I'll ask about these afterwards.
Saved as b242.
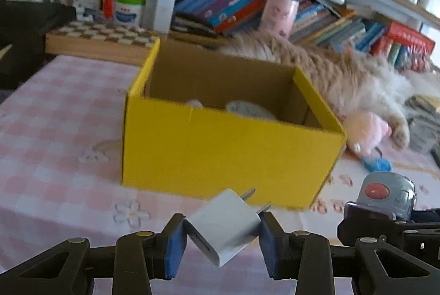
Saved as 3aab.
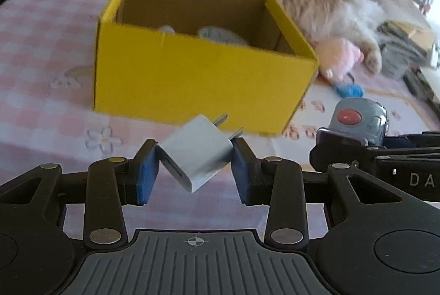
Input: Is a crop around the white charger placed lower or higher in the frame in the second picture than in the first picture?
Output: higher
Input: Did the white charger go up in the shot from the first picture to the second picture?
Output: yes
